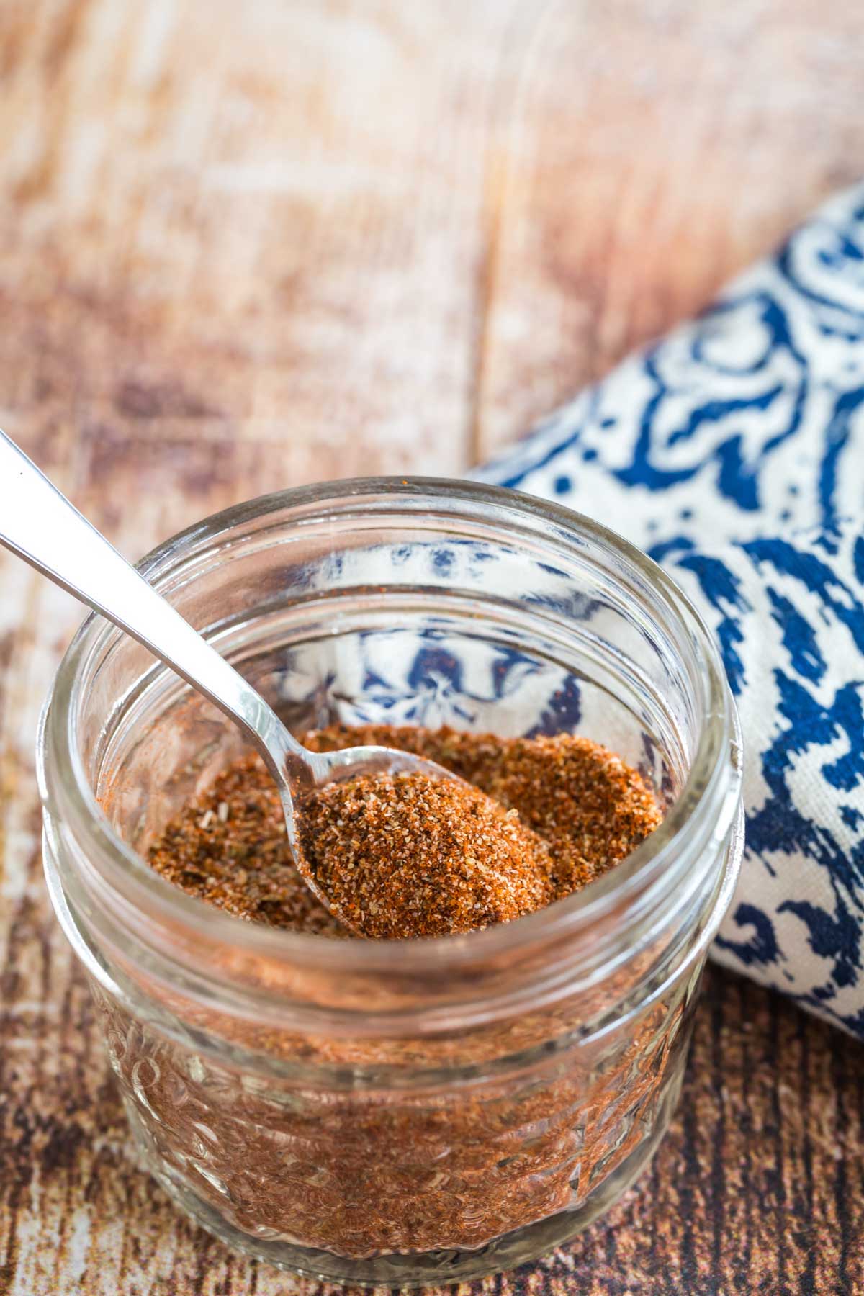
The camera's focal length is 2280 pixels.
**Question:** In this photo, does the jar rim located at x=426, y=949 lie less than 10 cm from the point the shot was taken from? Return a boolean.
**Answer:** False

**Question:** In this photo, does the spice heaped on spoon located at x=420, y=857 lie less than 10 cm from the point the shot was taken from? Return a boolean.
**Answer:** False

**Question:** In this photo, does pixel x=545, y=780 lie less than 60 cm from the point the shot was taken from? Return a boolean.
**Answer:** True

**Question:** In this photo, does pixel x=386, y=1051 lie less than 8.9 cm from the point the shot was taken from? Return a boolean.
**Answer:** False

**Question:** In this photo, does pixel x=618, y=787 lie less than 42 cm from the point the shot was taken from? Return a boolean.
**Answer:** True

**Question:** In this photo, does pixel x=860, y=763 lie less than 20 cm from the point the shot was taken from? Return a boolean.
**Answer:** False

**Question:** How far are the spice heaped on spoon located at x=420, y=857 and the jar rim located at x=426, y=949 from each other, in cm?
**Answer:** The vector from the spice heaped on spoon located at x=420, y=857 to the jar rim located at x=426, y=949 has a length of 3.3 cm.

**Question:** distance pixel x=386, y=1051 and pixel x=860, y=763
[cm]
**Answer:** The direct distance between pixel x=386, y=1051 and pixel x=860, y=763 works out to 7.1 cm.

